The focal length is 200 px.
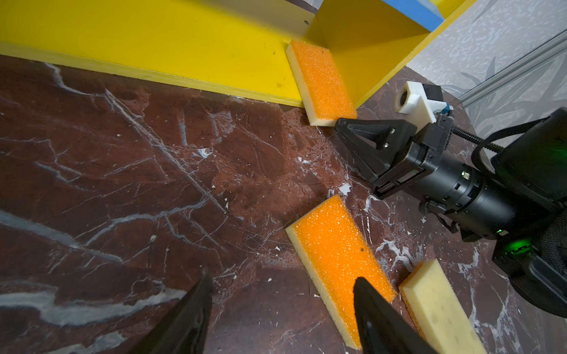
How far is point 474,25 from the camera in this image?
19.27 inches

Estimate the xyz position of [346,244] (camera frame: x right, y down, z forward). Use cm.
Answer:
(6.6, 6.5, 20.4)

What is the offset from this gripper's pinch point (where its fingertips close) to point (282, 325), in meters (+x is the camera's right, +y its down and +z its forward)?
(0.001, 0.066, 0.073)

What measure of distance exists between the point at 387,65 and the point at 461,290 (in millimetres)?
318

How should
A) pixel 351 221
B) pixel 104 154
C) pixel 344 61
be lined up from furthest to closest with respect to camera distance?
pixel 344 61 > pixel 351 221 > pixel 104 154

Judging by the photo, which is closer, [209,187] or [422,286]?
[209,187]

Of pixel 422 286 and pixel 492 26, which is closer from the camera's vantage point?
pixel 422 286

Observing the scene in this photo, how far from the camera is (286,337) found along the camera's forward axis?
0.165m

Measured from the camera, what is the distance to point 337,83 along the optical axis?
275mm

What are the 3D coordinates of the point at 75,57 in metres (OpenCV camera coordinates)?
(-0.166, -0.089, 0.158)

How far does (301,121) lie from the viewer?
0.871 feet

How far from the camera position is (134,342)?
124mm

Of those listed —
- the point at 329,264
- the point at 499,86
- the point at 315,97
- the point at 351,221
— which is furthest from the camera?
the point at 499,86

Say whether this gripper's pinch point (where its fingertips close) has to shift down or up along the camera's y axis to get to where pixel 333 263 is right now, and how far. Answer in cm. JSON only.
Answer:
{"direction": "down", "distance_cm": 2.7}

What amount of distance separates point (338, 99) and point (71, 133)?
26.8 centimetres

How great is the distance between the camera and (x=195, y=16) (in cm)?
23.1

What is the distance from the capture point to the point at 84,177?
0.467 feet

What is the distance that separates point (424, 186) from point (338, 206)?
0.094 m

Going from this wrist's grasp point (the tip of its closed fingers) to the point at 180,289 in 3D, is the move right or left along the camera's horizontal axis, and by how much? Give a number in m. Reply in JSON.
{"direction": "left", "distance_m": 0.073}

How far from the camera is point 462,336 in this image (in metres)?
0.226

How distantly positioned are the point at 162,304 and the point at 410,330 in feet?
0.486

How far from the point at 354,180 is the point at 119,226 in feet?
0.826

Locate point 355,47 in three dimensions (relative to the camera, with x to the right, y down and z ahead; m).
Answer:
(0.105, -0.172, 0.284)

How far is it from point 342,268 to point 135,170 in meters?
0.199

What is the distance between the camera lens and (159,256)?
0.145 m

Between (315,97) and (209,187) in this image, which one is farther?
(315,97)

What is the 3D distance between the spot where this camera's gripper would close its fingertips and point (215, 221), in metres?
0.098
